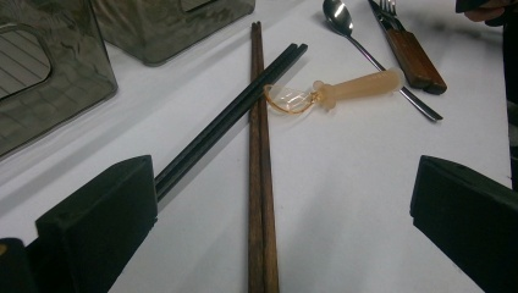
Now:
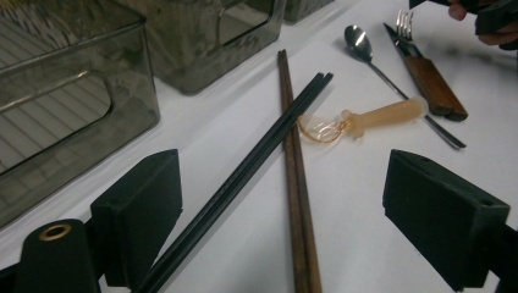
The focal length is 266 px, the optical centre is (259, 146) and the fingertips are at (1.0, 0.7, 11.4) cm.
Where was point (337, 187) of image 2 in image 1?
[304, 158]
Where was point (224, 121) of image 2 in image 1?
[188, 92]
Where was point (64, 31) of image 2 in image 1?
out of view
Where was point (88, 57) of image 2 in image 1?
[13, 8]
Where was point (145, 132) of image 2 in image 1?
[101, 102]
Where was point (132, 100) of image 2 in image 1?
[81, 66]
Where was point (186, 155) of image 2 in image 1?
[144, 126]
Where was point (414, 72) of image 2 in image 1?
[395, 45]
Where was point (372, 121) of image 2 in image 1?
[345, 92]
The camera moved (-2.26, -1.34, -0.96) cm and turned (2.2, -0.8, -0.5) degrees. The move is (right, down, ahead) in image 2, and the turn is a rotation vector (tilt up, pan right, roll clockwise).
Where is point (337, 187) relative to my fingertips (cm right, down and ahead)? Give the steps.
Same point in image 1: (304, 158)
Lens distortion: small
Corrected for the turn = (304, 158) rotated by (-2.2, 0.8, 0.5) degrees = (308, 169)
Disparity in x = 308 - 337 = -29 px
Pixels from centre = 308 - 259 = 49 px
Depth = (focal length · move right - pixels from centre · move ahead) / disparity = (266 · (-2.26) - 49 · (-0.96)) / (-29) = (-601.16 - (-47.04)) / (-29) = -554.12 / (-29) = 19.1 cm
Right of the camera = (x - centre x) · depth / focal length = (337 - 259) · 19.1 / 266 = 5.6 cm
Down from the camera = (y - centre y) · depth / focal length = (187 - 146) · 19.1 / 266 = 2.9 cm
Offset = (right, down, depth) - fingertips = (5.6, 2.9, 19.1) - (1.0, 0.7, 11.4) = (4.6, 2.2, 7.7) cm
Would the fingertips close on that exact spot? no
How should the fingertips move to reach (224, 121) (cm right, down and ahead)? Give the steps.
Same point in image 1: (188, 92)
Lens distortion: small
Corrected for the turn = (188, 92) rotated by (-2.2, 0.8, 0.5) degrees = (193, 102)
Disparity in x = 193 - 224 = -31 px
Pixels from centre = 193 - 259 = -66 px
Depth = (focal length · move right - pixels from centre · move ahead) / disparity = (266 · (-2.26) - (-66) · (-0.96)) / (-31) = (-601.16 - 63.36) / (-31) = -664.52 / (-31) = 21.4 cm
Right of the camera = (x - centre x) · depth / focal length = (224 - 259) · 21.4 / 266 = -2.8 cm
Down from the camera = (y - centre y) · depth / focal length = (121 - 146) · 21.4 / 266 = -2.0 cm
Offset = (right, down, depth) - fingertips = (-2.8, -2.0, 21.4) - (1.0, 0.7, 11.4) = (-3.8, -2.7, 10.0) cm
Would the fingertips close on that exact spot? no
